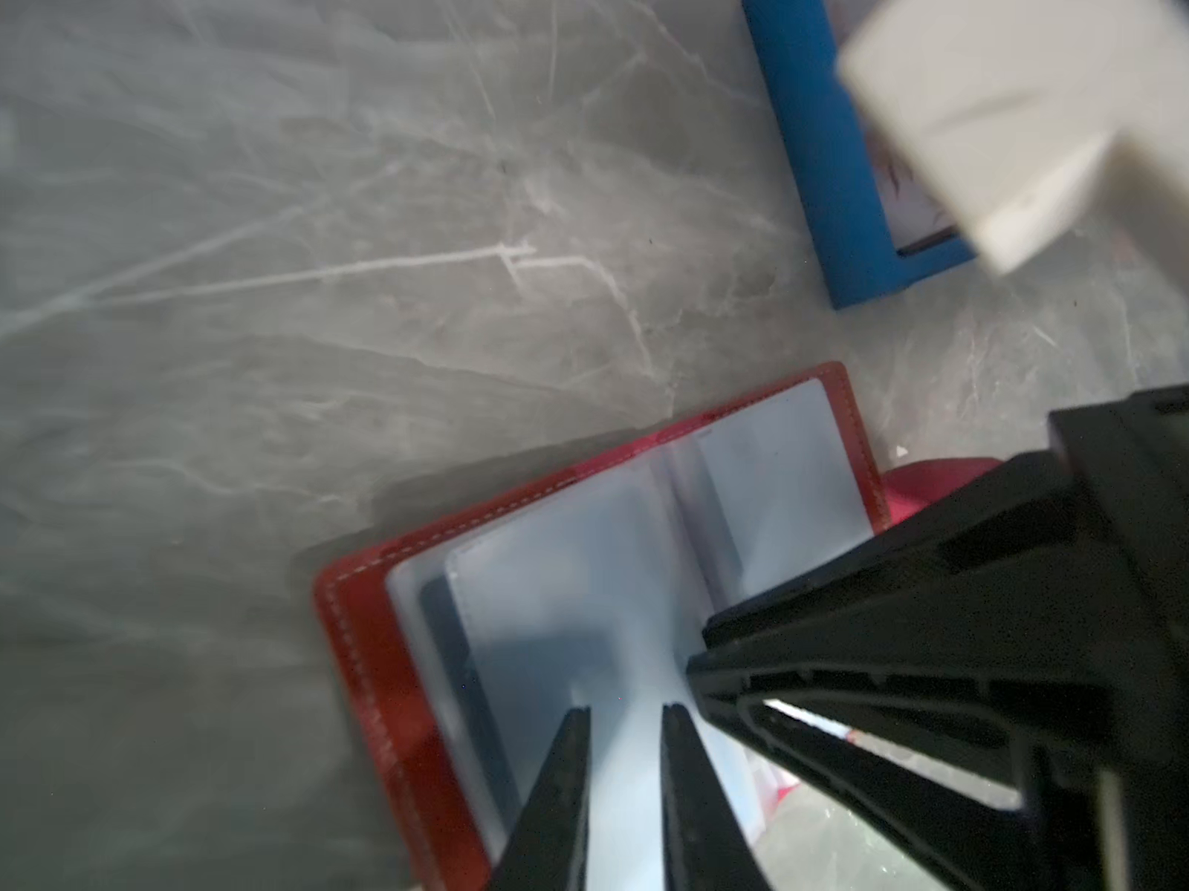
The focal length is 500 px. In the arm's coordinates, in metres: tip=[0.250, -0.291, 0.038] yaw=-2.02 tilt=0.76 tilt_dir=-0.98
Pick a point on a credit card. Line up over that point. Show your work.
Credit card: pixel (585, 595)
Where the gripper would land: (583, 702)
Gap right in the picture ≈ 0.000 m
Gap up in the picture ≈ 0.022 m
Picture right, in the arm's axes = (cos(yaw), sin(yaw)) = (cos(-2.02), sin(-2.02)) = (-0.434, -0.901)
Picture up, in the arm's axes = (-sin(yaw), cos(yaw)) = (0.901, -0.434)
Move = gap right * picture right + gap up * picture up = 0.000 * (-0.434, -0.901) + 0.022 * (0.901, -0.434) = (0.020, -0.010) m
Goal = tip + move = (0.250, -0.291) + (0.020, -0.010) = (0.270, -0.301) m
Length of the move = sqrt(0.020^2 + (-0.010)^2) = 0.022 m
Lined up before the move (within 0.02 m)? 0.022 >= 0.02, so no
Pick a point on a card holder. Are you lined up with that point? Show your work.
Card holder: pixel (377, 655)
Where the gripper would land: (583, 702)
Gap right in the picture ≈ -0.043 m
Gap up in the picture ≈ 0.013 m
Picture right, in the arm's axes = (cos(yaw), sin(yaw)) = (cos(-2.02), sin(-2.02)) = (-0.434, -0.901)
Picture up, in the arm's axes = (-sin(yaw), cos(yaw)) = (0.901, -0.434)
Move = gap right * picture right + gap up * picture up = -0.043 * (-0.434, -0.901) + 0.013 * (0.901, -0.434) = (0.030, 0.033) m
Goal = tip + move = (0.250, -0.291) + (0.030, 0.033) = (0.280, -0.258) m
Length of the move = sqrt(0.030^2 + 0.033^2) = 0.045 m
Lined up (within 0.02 m)? 0.045 >= 0.02, so no
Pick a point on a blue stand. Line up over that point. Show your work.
Blue stand: pixel (817, 154)
Where the gripper would land: (583, 702)
Gap right in the picture ≈ 0.078 m
Gap up in the picture ≈ 0.154 m
Picture right, in the arm's axes = (cos(yaw), sin(yaw)) = (cos(-2.02), sin(-2.02)) = (-0.434, -0.901)
Picture up, in the arm's axes = (-sin(yaw), cos(yaw)) = (0.901, -0.434)
Move = gap right * picture right + gap up * picture up = 0.078 * (-0.434, -0.901) + 0.154 * (0.901, -0.434) = (0.105, -0.137) m
Goal = tip + move = (0.250, -0.291) + (0.105, -0.137) = (0.355, -0.428) m
Length of the move = sqrt(0.105^2 + (-0.137)^2) = 0.173 m
Lined up before the move (within 0.02 m)? 0.173 >= 0.02, so no
